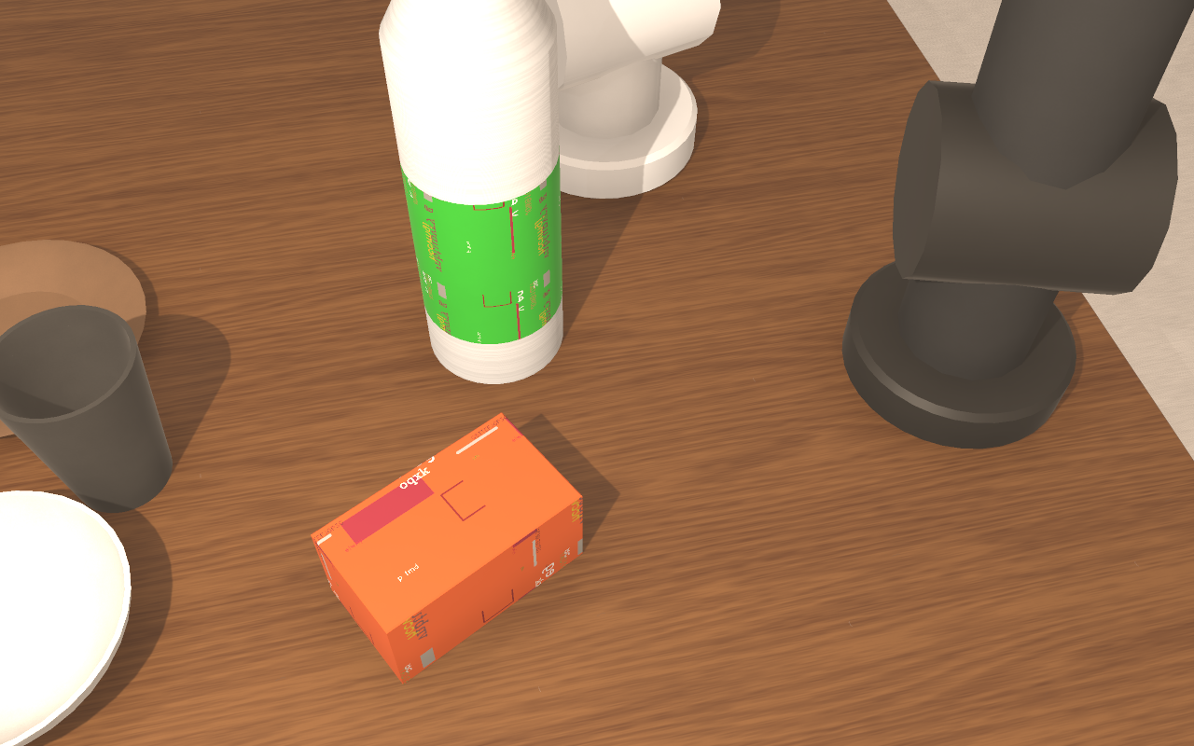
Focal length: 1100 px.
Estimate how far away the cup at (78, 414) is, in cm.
63.1
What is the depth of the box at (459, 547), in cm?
59.9
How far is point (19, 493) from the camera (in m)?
0.595
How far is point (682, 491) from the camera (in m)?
0.652
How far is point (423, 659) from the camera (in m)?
0.573
